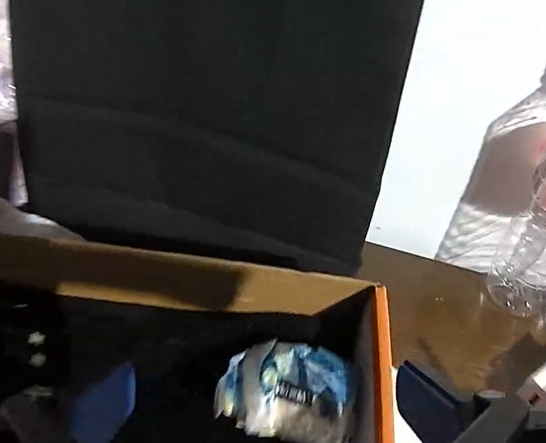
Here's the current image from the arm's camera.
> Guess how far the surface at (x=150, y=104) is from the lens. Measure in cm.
29.1 cm
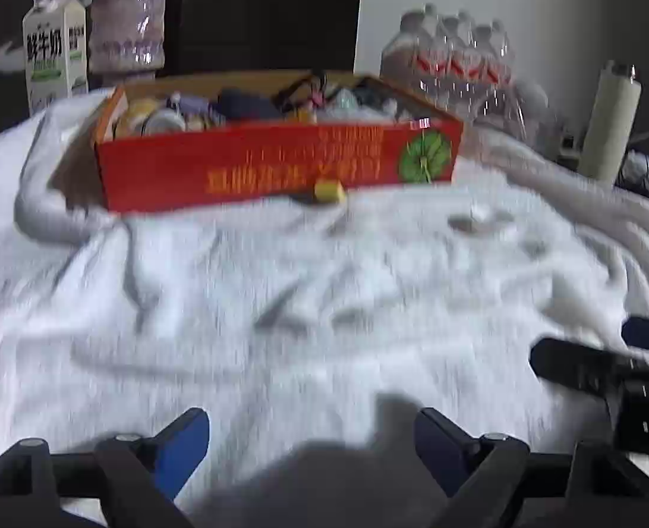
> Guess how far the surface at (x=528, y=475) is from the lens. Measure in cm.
8.0 cm
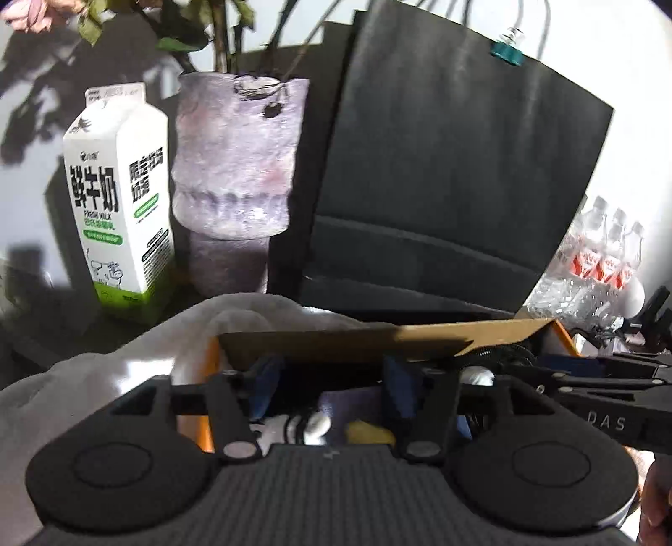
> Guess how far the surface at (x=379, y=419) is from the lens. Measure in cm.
19.4 cm
